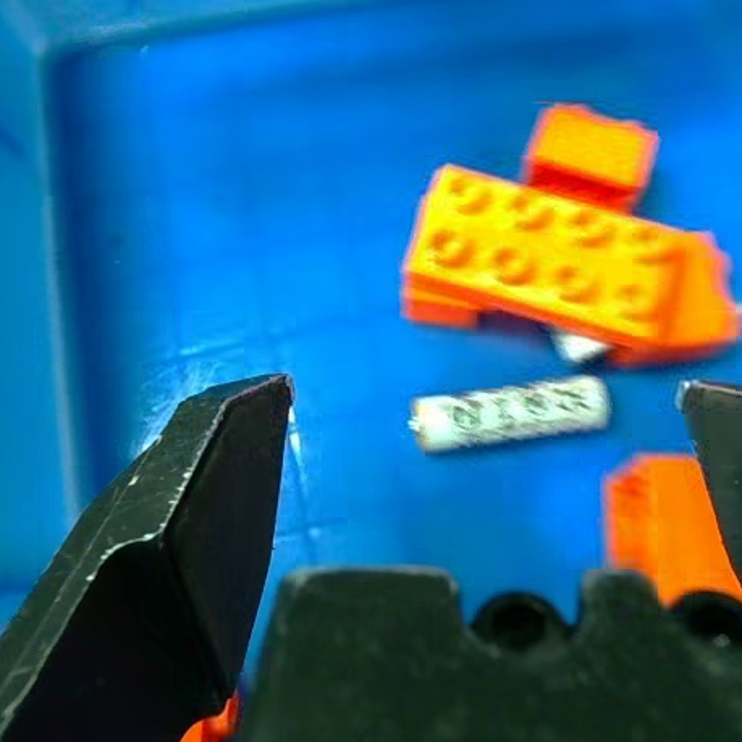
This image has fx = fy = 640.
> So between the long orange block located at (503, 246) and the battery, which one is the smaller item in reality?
battery
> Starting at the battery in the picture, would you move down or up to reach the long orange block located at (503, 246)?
up
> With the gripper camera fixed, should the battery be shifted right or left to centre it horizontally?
left
